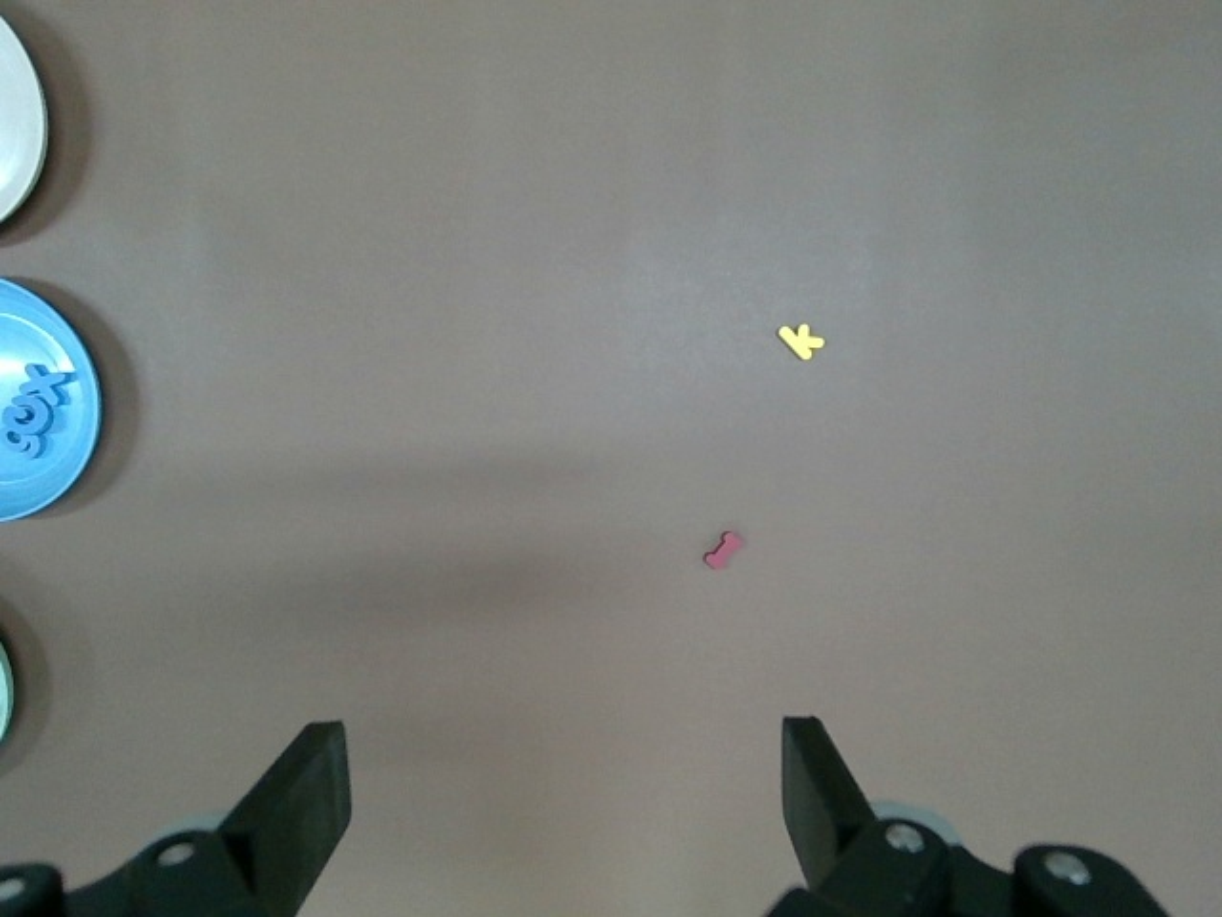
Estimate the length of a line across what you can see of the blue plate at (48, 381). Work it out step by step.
Actual size ≈ 15.6 cm
Edge pixels: (50, 306), (50, 503)
Size in pixels = 503 − 306 = 197 px
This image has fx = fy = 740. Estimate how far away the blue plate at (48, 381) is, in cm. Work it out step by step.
Depth = focal length × actual size / size in pixels = 740 × 15.6 / 197 = 58.6 cm
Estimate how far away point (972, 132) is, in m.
0.58
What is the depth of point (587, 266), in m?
0.59
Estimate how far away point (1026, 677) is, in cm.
63.7
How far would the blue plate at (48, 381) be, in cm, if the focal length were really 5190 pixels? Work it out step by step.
Depth = focal length × actual size / size in pixels = 5190 × 15.6 / 197 = 411.0 cm
